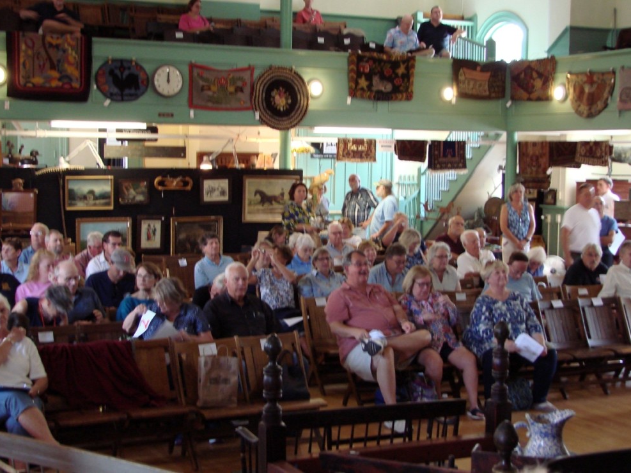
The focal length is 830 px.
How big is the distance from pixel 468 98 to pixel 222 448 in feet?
27.4

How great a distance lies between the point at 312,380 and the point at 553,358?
223cm

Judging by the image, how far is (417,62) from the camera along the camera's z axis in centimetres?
1242

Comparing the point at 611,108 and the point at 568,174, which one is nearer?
the point at 611,108

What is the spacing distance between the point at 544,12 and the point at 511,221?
5598mm

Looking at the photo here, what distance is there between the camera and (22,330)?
207 inches

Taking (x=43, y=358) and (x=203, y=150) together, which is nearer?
(x=43, y=358)

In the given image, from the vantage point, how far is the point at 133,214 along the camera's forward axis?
10537 mm

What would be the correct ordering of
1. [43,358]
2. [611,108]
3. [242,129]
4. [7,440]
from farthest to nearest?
[242,129] → [611,108] → [43,358] → [7,440]

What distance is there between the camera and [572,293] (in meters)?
8.38

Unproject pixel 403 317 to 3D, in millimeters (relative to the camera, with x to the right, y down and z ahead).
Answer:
(711, 662, 6699)

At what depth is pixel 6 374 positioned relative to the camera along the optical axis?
518 centimetres

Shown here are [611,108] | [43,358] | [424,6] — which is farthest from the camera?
[424,6]

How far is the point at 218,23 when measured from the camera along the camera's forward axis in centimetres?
1354

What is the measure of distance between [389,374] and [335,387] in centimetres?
145

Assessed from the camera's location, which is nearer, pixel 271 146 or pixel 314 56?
pixel 314 56

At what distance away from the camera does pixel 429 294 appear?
6827 millimetres

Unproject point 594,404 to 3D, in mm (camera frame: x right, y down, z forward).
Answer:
(2460, 1481, 7275)

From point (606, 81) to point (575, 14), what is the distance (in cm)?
256

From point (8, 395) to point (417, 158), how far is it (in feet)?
27.8

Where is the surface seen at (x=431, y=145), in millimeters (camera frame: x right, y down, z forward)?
(1785, -1405, 12732)

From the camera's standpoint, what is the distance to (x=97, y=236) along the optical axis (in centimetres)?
877

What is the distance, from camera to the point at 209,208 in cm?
1101
